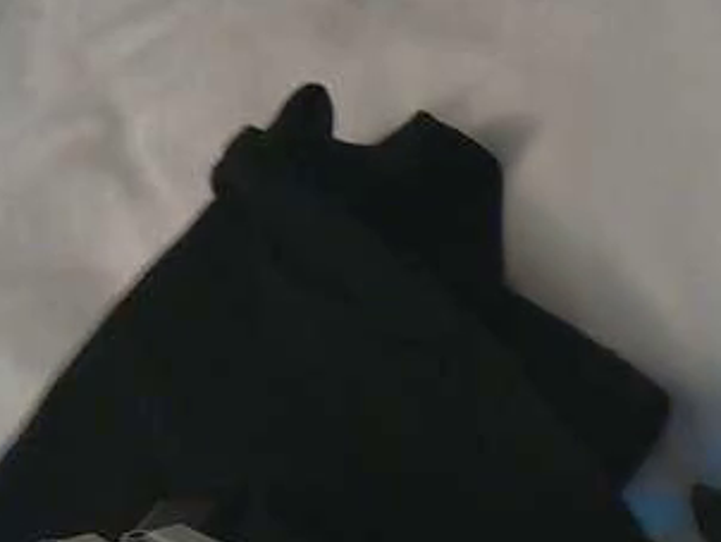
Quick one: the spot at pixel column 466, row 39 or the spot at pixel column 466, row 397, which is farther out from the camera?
the spot at pixel column 466, row 39

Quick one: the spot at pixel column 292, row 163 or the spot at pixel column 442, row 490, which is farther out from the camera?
the spot at pixel column 292, row 163

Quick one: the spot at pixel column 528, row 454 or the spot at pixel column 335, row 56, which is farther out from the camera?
the spot at pixel column 335, row 56

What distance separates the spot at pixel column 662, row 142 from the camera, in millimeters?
232 mm

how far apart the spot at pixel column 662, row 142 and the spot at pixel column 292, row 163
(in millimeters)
106 mm

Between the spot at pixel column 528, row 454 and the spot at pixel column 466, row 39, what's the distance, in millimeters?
149 mm

